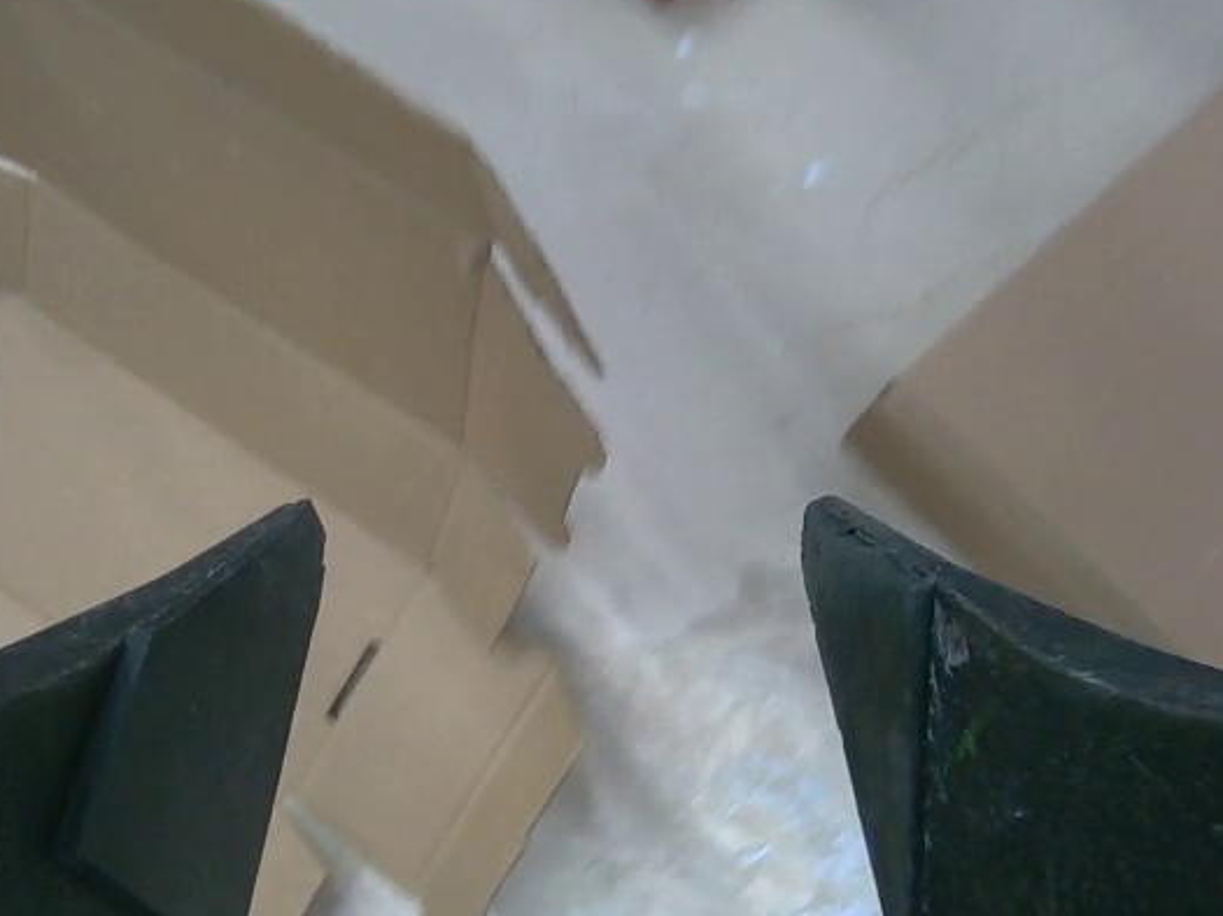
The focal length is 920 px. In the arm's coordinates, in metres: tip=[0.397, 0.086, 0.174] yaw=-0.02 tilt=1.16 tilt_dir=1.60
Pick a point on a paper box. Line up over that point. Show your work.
Paper box: at (234, 301)
Spot straight below the gripper: (614, 597)
Offset right in the picture ≈ -0.116 m
Offset up in the picture ≈ 0.090 m
Picture right, in the arm's axes = (cos(yaw), sin(yaw)) = (cos(-0.02), sin(-0.02)) = (1.000, -0.020)
Picture up, in the arm's axes = (-sin(yaw), cos(yaw)) = (0.020, 1.000)
Move = offset right × picture right + offset up × picture up = -0.116 × (1.000, -0.020) + 0.090 × (0.020, 1.000) = (-0.114, 0.092) m
New position = tip + move = (0.397, 0.086) + (-0.114, 0.092) = (0.283, 0.178) m
Distance to move = √((-0.114)² + 0.092²) = 0.146 m
Lined up to begin with (within 0.02 m)? 0.146 ≥ 0.02, so no
